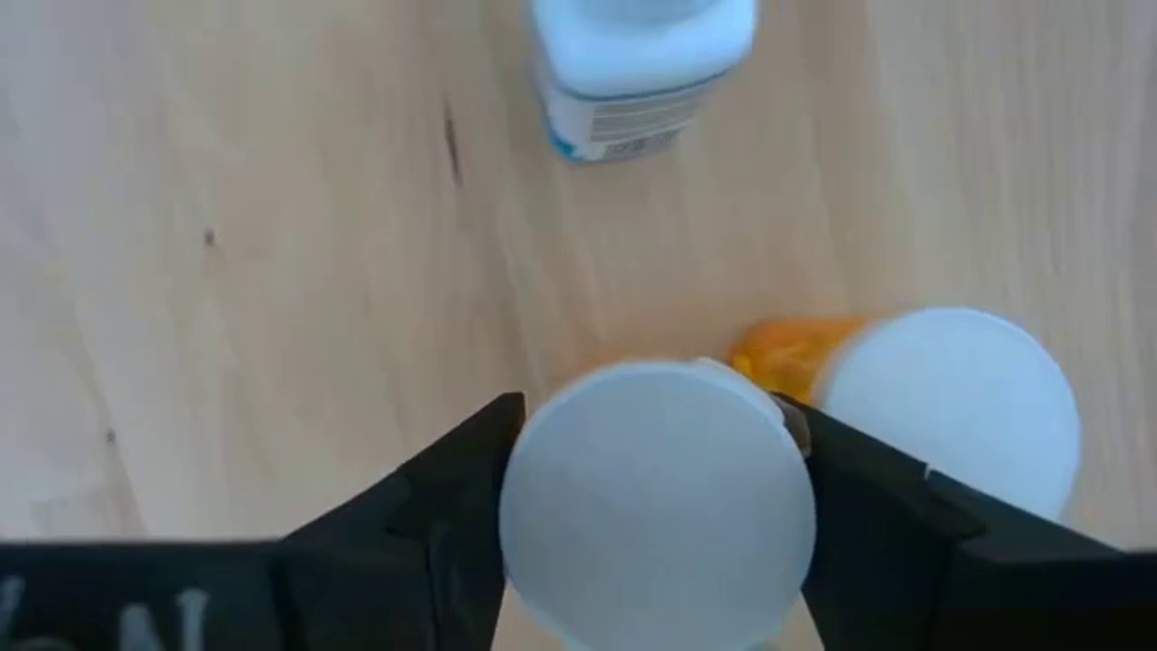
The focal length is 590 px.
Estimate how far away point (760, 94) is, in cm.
15.9
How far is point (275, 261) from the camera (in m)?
0.199
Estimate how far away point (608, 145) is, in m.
0.139
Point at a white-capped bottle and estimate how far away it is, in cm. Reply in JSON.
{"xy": [637, 55], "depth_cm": 9.5}
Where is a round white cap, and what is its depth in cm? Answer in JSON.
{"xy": [657, 512], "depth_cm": 8.0}
